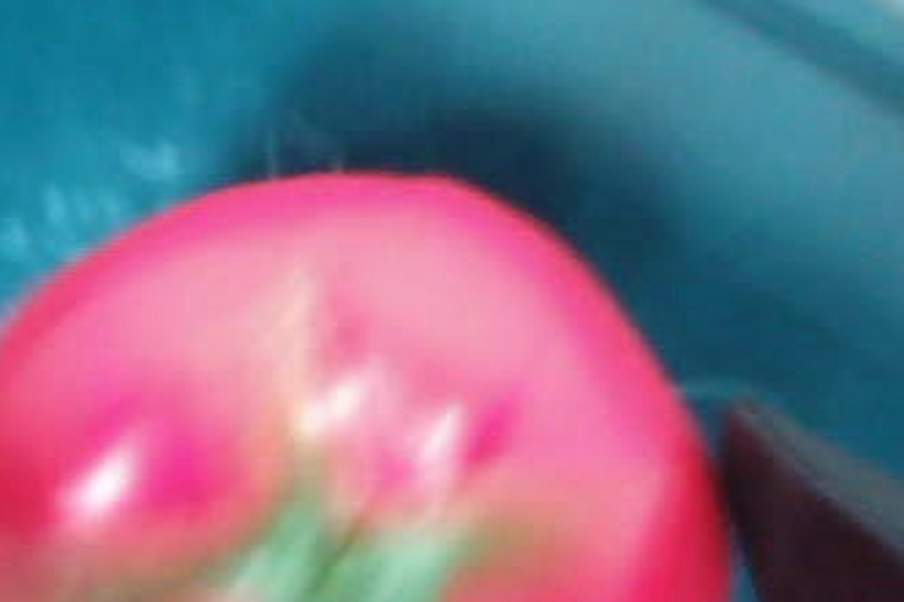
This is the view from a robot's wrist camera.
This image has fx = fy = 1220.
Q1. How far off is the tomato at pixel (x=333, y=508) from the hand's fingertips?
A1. About 22 mm.

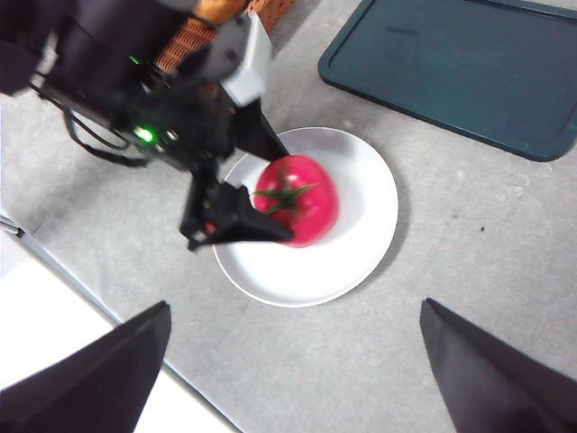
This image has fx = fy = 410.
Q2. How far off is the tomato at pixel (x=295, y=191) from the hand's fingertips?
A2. About 230 mm.

